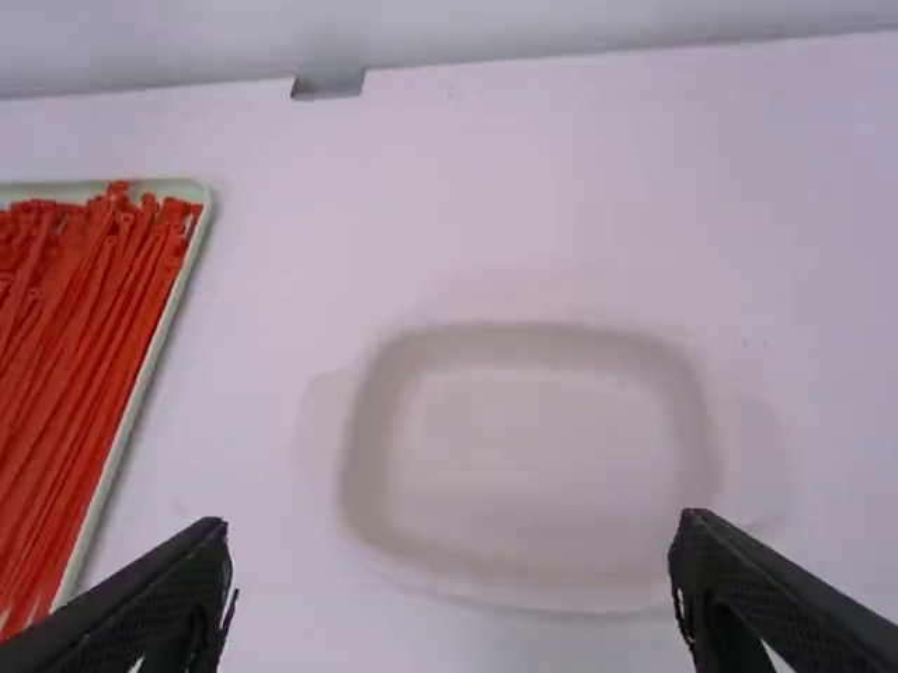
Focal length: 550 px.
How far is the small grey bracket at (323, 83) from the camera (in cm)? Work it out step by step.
True span ≈ 6.6 cm
Edge pixels: (291, 86), (363, 81)
Span in pixels = √((363 - 291)² + (86 - 81)²) = 72 px
Distance from the camera = focal length · true span / span in pixels = 550 · 6.6 / 72 = 50.4 cm
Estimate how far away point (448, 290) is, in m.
0.362
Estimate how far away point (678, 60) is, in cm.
42.3
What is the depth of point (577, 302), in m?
0.343
